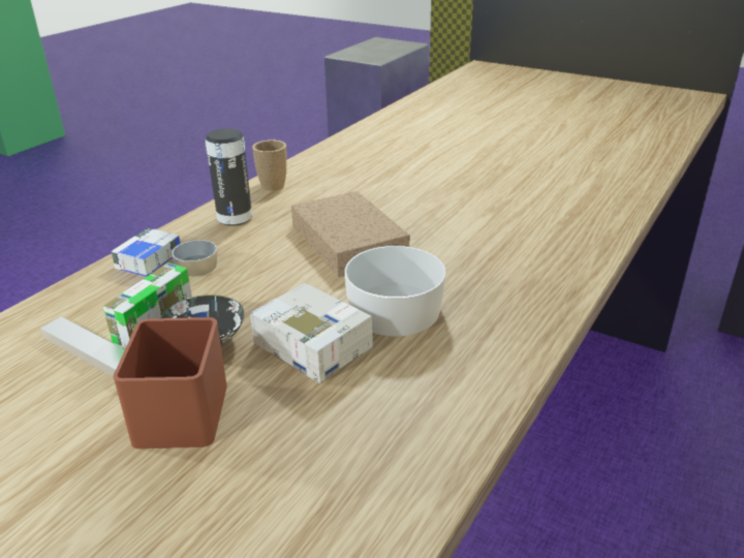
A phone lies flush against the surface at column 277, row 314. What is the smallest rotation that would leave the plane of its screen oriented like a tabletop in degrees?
about 0 deg
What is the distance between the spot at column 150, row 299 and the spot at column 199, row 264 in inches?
about 5.4 in
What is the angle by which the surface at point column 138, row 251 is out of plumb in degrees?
about 90 deg
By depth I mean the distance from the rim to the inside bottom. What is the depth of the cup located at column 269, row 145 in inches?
about 2.6 in
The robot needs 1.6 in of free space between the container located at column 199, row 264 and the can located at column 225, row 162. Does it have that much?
yep
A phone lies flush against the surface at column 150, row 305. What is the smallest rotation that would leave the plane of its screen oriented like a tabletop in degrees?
about 90 deg
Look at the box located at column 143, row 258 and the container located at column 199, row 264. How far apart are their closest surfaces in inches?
about 0.6 in
